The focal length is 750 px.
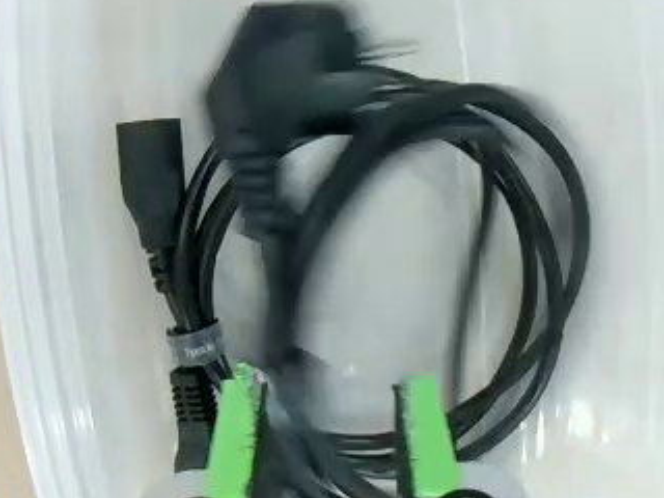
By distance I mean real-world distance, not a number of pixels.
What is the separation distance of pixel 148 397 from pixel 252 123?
0.114 meters

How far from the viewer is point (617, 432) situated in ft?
0.883

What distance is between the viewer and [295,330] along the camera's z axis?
0.278 metres

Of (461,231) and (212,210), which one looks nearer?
(212,210)

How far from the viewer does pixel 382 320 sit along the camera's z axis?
1.000 feet

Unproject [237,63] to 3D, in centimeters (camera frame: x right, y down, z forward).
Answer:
(-3.3, -6.6, 26.0)

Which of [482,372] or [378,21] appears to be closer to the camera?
[378,21]

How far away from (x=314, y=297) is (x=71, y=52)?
131 mm

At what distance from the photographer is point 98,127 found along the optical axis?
264 millimetres

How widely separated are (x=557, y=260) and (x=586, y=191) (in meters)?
0.030

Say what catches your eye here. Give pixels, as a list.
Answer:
- blurred cable (501, 239)

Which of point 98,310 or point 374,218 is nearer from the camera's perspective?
point 98,310

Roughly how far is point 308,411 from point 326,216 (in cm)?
8.2

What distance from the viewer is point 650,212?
24.0 centimetres

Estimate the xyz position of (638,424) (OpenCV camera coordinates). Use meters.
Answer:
(0.113, 0.065, 0.257)

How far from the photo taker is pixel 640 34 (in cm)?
22.9

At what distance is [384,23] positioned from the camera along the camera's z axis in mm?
286

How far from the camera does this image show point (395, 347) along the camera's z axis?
0.308 m
